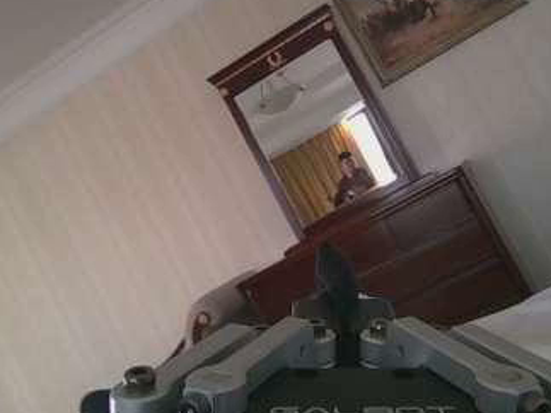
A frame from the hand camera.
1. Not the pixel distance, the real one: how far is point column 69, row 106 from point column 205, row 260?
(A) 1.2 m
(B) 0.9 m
(A) 1.2 m
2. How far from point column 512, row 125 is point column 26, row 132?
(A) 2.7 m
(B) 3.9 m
(A) 2.7 m
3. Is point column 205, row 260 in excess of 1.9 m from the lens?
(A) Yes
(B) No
(A) Yes
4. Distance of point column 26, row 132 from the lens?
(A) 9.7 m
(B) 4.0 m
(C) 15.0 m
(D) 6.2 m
(B) 4.0 m
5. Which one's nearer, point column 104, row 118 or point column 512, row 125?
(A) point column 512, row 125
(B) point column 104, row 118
(A) point column 512, row 125
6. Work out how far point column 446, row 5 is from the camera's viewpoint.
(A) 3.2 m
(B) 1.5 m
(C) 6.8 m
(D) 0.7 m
(A) 3.2 m
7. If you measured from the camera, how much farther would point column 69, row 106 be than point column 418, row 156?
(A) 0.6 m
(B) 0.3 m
(A) 0.6 m
